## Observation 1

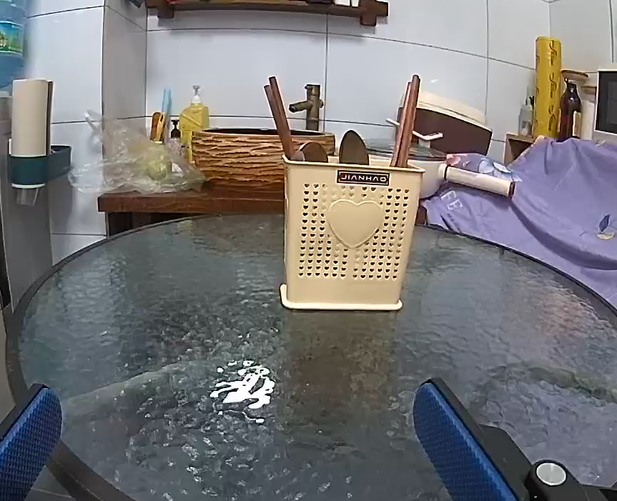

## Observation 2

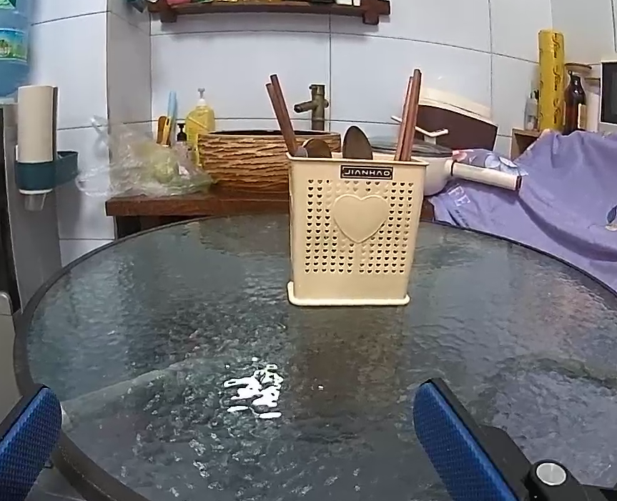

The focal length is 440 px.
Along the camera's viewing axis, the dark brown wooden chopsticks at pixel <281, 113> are 0.458 metres out.
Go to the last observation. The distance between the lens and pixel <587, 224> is 0.874 metres.
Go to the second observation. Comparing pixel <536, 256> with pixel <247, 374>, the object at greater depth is pixel <536, 256>.
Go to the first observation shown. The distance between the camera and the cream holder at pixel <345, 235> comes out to 0.449 metres.
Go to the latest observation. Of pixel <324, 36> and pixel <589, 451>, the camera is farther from pixel <324, 36>.
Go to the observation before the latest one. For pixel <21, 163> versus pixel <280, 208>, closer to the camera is pixel <21, 163>.
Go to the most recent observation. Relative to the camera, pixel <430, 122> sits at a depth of 1.170 metres.
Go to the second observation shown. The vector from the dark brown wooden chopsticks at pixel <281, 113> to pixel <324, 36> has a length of 1.034 metres.
